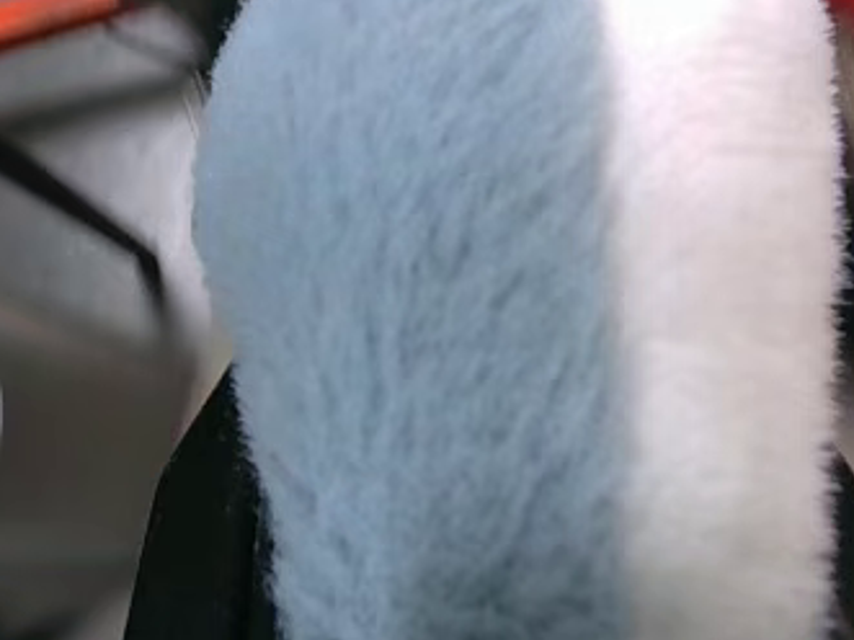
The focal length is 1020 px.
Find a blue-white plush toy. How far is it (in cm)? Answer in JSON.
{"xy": [545, 300], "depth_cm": 5.5}
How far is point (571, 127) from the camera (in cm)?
5.5
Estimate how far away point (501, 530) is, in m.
0.05
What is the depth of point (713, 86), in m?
0.06
